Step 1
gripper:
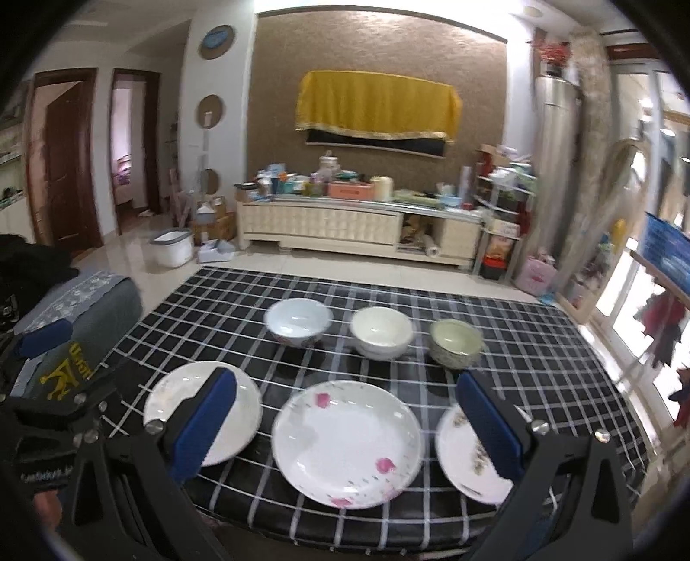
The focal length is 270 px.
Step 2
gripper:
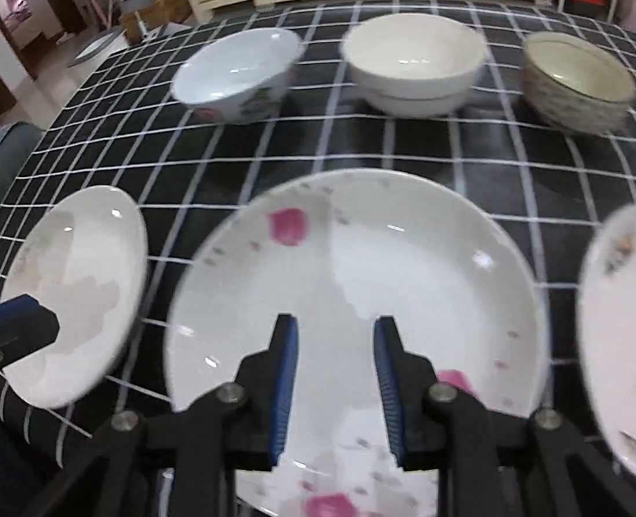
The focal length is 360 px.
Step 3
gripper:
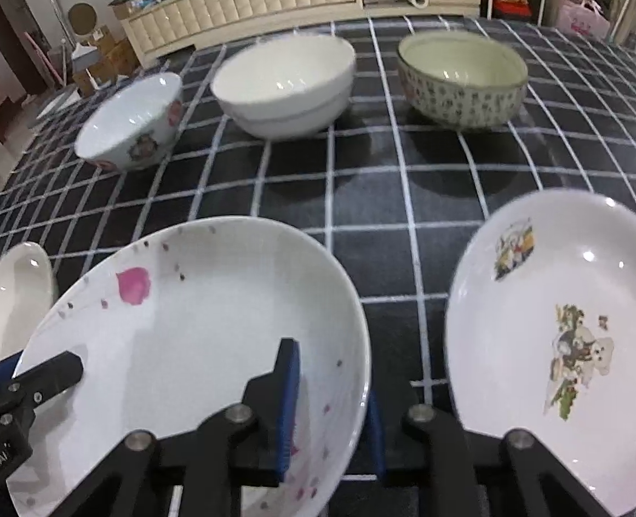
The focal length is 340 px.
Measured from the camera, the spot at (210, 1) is 1.15 m away.
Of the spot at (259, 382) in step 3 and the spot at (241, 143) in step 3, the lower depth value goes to the spot at (259, 382) in step 3.
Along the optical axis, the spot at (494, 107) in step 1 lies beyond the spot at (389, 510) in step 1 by 1.29 m.
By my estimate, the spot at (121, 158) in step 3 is 0.23 m from the camera.
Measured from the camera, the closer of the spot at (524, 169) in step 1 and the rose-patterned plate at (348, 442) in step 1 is the rose-patterned plate at (348, 442) in step 1.
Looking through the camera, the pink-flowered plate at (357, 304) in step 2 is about 0.20 m away.
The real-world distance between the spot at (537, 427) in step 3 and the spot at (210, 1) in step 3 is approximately 1.73 m.
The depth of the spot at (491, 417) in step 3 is 0.12 m.
